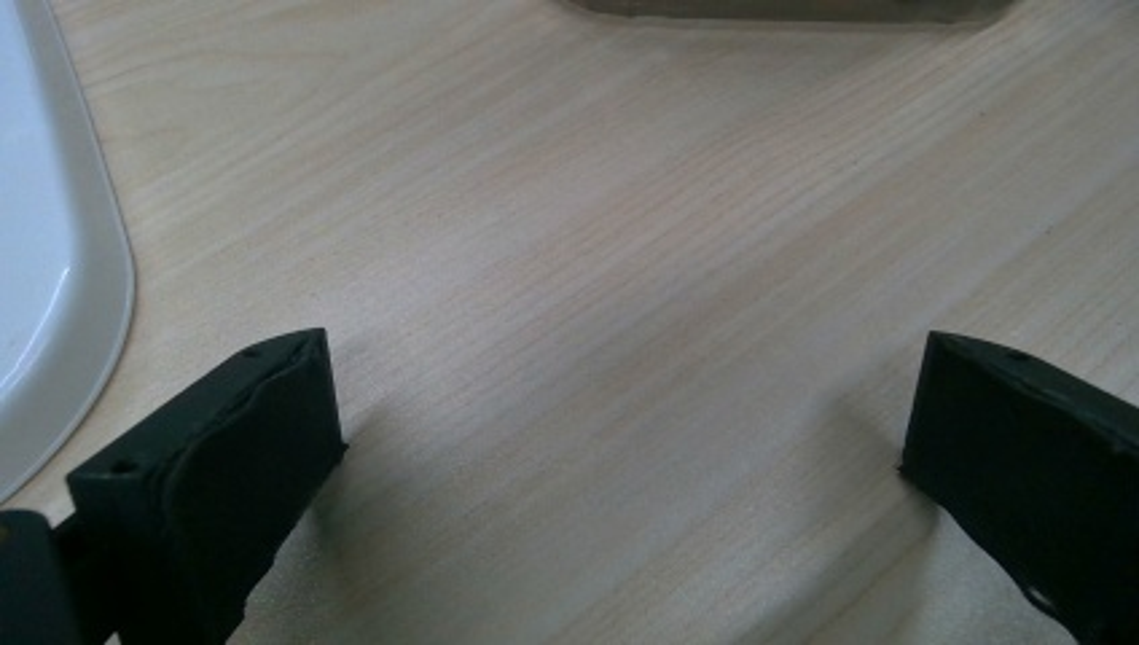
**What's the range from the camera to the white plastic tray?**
11 centimetres

